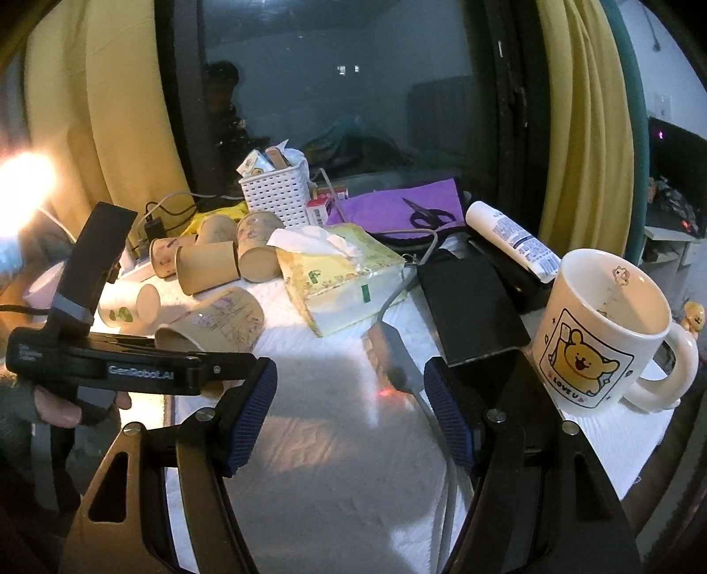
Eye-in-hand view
Prompt: Find which of the black box @ <469, 305> and point <372, 84> lies farther from the camera. (Use "N/A" if it's out of view.)
Response: Checking the black box @ <469, 305> against point <372, 84>, the farther from the camera turns out to be point <372, 84>.

Prompt: How far from the camera would you say point <238, 256> is?
Response: Point <238, 256> is at a depth of 31.4 cm.

Prompt: What is the depth value of point <467, 368>?
Response: Seen from the camera, point <467, 368> lies at a depth of 17.4 cm.

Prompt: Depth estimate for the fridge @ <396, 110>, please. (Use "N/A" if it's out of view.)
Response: N/A

